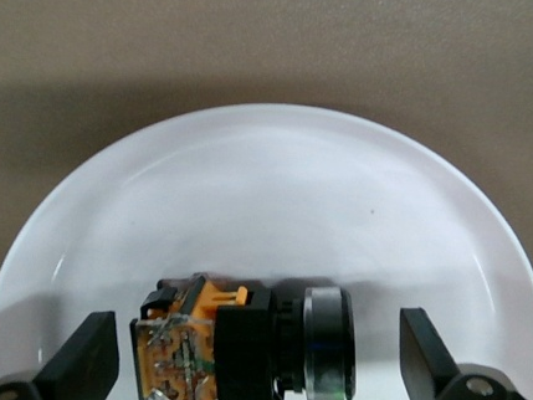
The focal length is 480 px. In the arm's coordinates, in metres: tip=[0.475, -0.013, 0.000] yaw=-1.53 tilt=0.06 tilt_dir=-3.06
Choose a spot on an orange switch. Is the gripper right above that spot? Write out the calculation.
Orange switch: pixel (244, 350)
Going straight down, the gripper lands at: (258, 318)
Error right in the picture ≈ -0.003 m
Error up in the picture ≈ 0.003 m
Picture right, in the arm's axes = (cos(yaw), sin(yaw)) = (cos(-1.53), sin(-1.53)) = (0.041, -0.999)
Picture up, in the arm's axes = (-sin(yaw), cos(yaw)) = (0.999, 0.041)
Move = error right × picture right + error up × picture up = -0.003 × (0.041, -0.999) + 0.003 × (0.999, 0.041) = (0.003, 0.003) m
Goal = tip + move = (0.475, -0.013) + (0.003, 0.003) = (0.478, -0.010) m
Distance to move = √(0.003² + 0.003²) = 0.004 m
Lined up (within 0.02 m)? 0.004 < 0.02, so yes
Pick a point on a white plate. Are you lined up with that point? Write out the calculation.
White plate: pixel (262, 215)
Going straight down, the gripper lands at: (258, 318)
Error right in the picture ≈ 0.001 m
Error up in the picture ≈ 0.034 m
Picture right, in the arm's axes = (cos(yaw), sin(yaw)) = (cos(-1.53), sin(-1.53)) = (0.041, -0.999)
Picture up, in the arm's axes = (-sin(yaw), cos(yaw)) = (0.999, 0.041)
Move = error right × picture right + error up × picture up = 0.001 × (0.041, -0.999) + 0.034 × (0.999, 0.041) = (0.034, 0.000) m
Goal = tip + move = (0.475, -0.013) + (0.034, 0.000) = (0.509, -0.013) m
Distance to move = √(0.034² + 0.000²) = 0.034 m
Lined up (within 0.02 m)? 0.034 ≥ 0.02, so no
